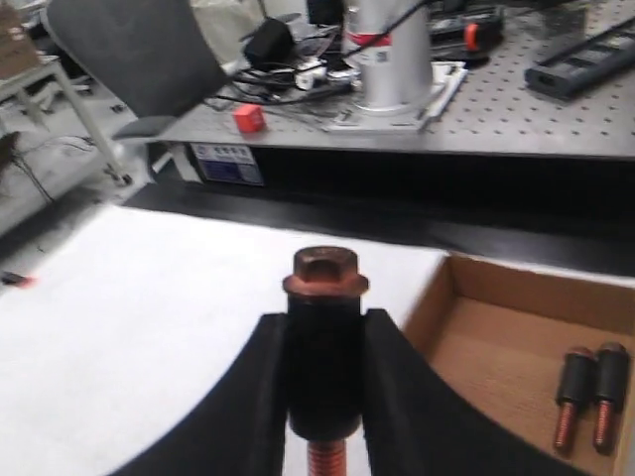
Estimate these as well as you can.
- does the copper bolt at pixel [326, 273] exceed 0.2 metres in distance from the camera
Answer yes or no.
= no
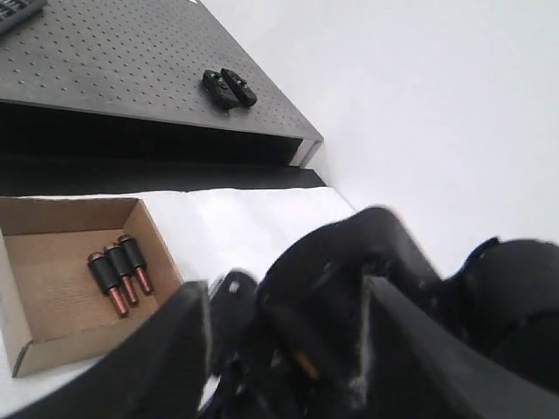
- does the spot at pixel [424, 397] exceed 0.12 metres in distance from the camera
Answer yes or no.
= no
